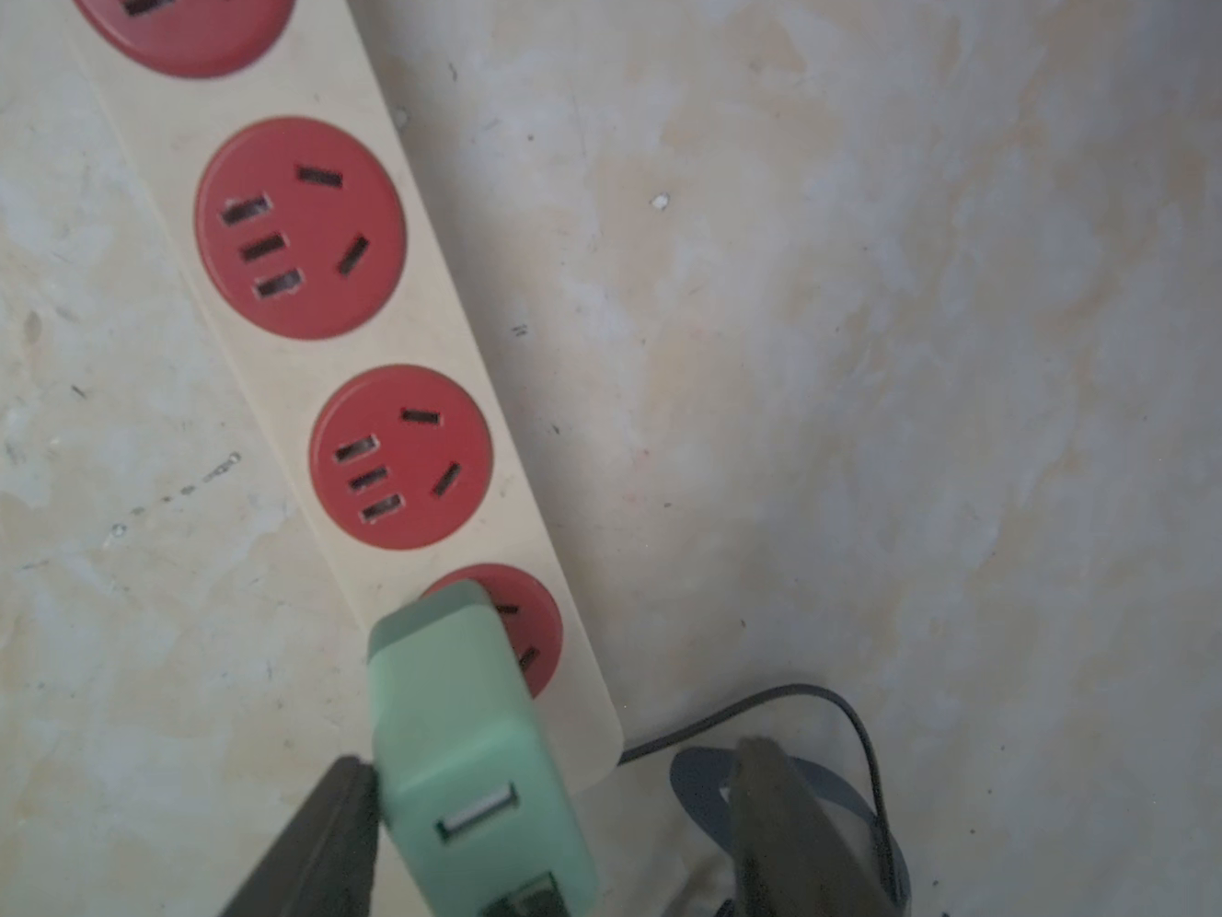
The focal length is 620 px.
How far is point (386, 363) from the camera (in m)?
0.12
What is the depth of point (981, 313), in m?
0.18
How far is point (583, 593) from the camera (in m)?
0.18
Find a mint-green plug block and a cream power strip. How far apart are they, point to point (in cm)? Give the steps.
Mint-green plug block: at (463, 724), depth ≈ 9.4 cm
Cream power strip: at (233, 93), depth ≈ 10.7 cm
Offset in the image plane ≈ 10.4 cm
Depth offset = 10.7 − 9.4 = 1.3 cm
Distance = √(offset in the image plane² + depth offset²) = √(10.4² + 1.3²) = 10.5 cm
